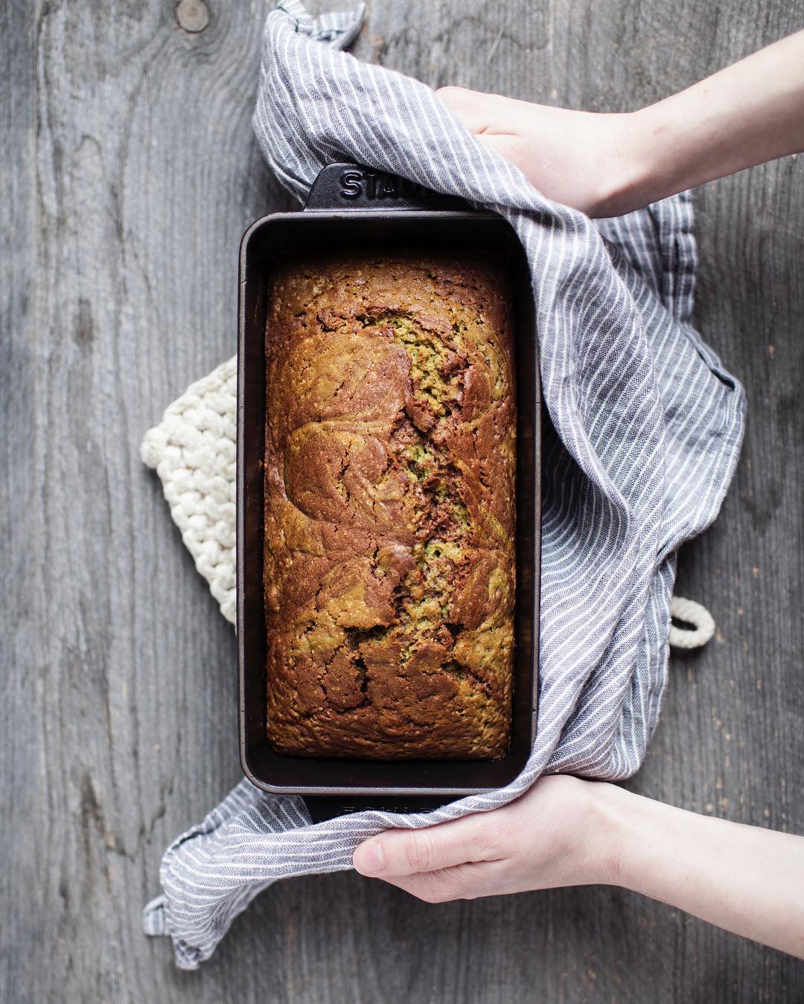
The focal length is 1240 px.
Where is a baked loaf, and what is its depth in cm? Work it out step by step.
Pixel: (389, 509)
Opposite edges: (389, 256), (389, 758)
Span in the image = 758 - 256 = 502 px
Real span ≈ 22.5 cm
Depth = focal length * real span / span in the image = 1240 * 22.5 / 502 = 55.6 cm
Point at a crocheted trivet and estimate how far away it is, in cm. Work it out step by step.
Pixel: (212, 489)
Opposite edges: (140, 449), (698, 645)
Span in the image = sqrt((698 - 140)^2 + (645 - 449)^2) = 591 px
Real span ≈ 29.8 cm
Depth = focal length * real span / span in the image = 1240 * 29.8 / 591 = 62.5 cm
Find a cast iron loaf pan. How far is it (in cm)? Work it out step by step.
Pixel: (343, 229)
Opposite edges: (373, 174), (378, 806)
Span in the image = sqrt((378 - 373)^2 + (806 - 174)^2) = 632 px
Real span ≈ 28.7 cm
Depth = focal length * real span / span in the image = 1240 * 28.7 / 632 = 56.3 cm
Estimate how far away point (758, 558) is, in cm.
64.1
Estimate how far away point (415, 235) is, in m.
0.568
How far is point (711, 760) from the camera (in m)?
0.640
